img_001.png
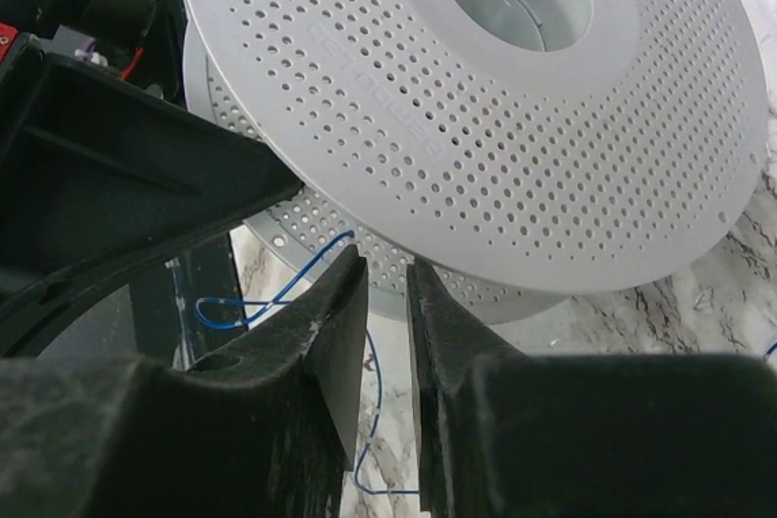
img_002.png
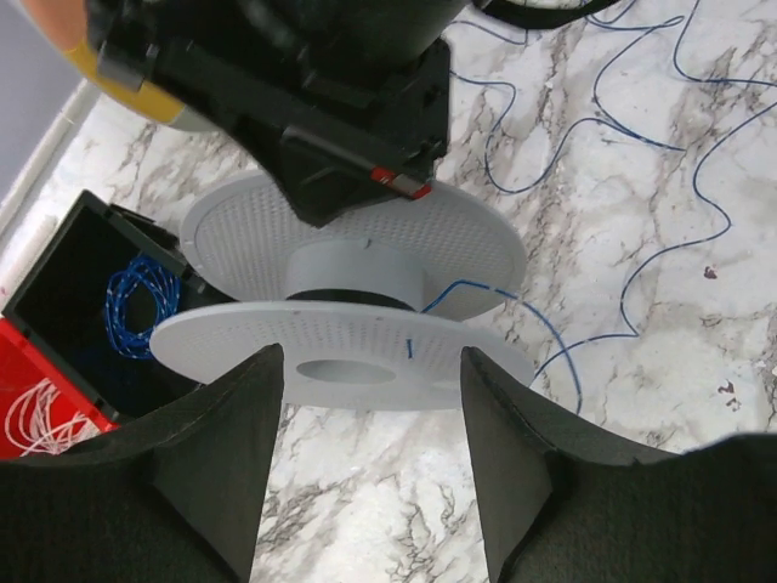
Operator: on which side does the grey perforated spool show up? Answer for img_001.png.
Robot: Right.
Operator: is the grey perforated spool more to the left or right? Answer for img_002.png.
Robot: Left.
